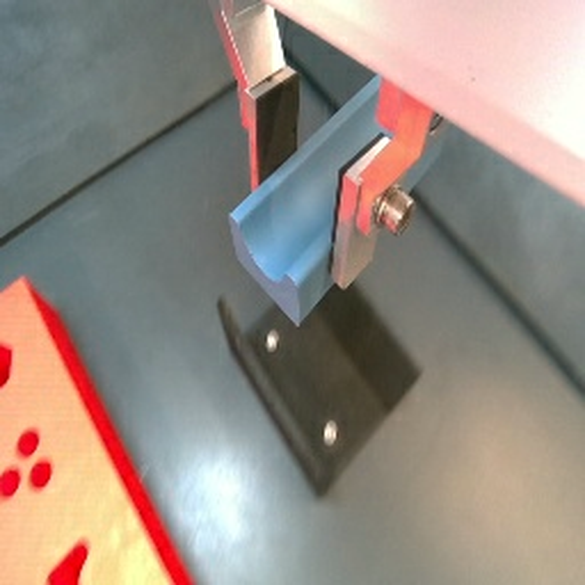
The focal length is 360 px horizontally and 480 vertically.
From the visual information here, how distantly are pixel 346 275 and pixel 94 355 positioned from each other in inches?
10.52

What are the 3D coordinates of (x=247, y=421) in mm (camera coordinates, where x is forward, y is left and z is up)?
(298, 31, -79)

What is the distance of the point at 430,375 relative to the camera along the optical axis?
31.3cm

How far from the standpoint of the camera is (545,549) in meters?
0.267

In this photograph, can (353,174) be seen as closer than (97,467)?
Yes

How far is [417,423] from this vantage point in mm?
299

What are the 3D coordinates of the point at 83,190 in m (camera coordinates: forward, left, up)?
(0.377, 0.215, 0.083)

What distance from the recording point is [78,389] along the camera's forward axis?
261 millimetres

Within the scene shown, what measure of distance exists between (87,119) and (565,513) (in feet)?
1.646

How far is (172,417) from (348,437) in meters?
0.146

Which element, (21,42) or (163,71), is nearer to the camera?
(21,42)

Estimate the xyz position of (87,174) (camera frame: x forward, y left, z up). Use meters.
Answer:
(0.372, 0.207, 0.095)

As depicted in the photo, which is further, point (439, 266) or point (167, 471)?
point (439, 266)

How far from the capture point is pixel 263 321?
321mm

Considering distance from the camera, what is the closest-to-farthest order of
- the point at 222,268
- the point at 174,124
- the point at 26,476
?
the point at 26,476 → the point at 222,268 → the point at 174,124

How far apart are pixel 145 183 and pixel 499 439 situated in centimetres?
38.3

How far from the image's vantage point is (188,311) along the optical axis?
1.087ft

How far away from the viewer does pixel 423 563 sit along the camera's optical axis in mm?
263

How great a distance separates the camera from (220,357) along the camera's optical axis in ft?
1.039

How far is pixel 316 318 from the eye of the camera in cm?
32.2

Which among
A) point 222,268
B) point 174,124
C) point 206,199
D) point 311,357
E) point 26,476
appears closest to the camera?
point 26,476

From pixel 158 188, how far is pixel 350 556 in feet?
1.038
